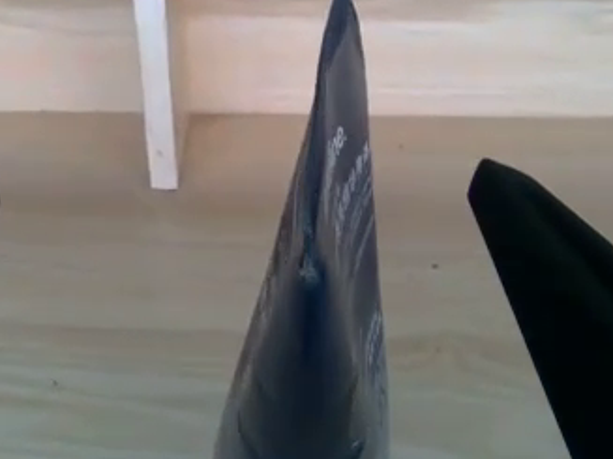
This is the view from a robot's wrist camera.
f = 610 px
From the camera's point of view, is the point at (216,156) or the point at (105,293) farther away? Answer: point at (216,156)
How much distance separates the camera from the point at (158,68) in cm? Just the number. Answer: 36.3
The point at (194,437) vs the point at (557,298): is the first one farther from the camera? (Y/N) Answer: Y.
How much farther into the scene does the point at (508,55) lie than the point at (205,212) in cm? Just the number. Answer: 7.0
